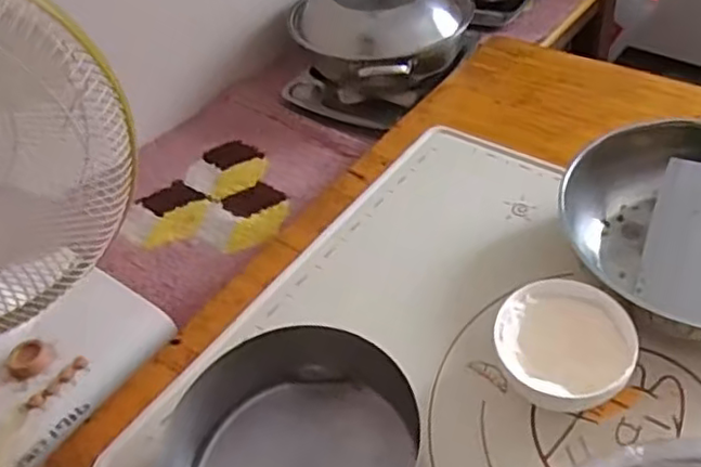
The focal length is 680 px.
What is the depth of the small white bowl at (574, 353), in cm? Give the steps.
Edge pixels: (493, 344), (639, 344)
Actual size ≈ 14.0 cm
Size in the image = 639 − 493 = 146 px
Distance from the camera = focal length × actual size / size in the image = 680 × 14.0 / 146 = 65.2 cm
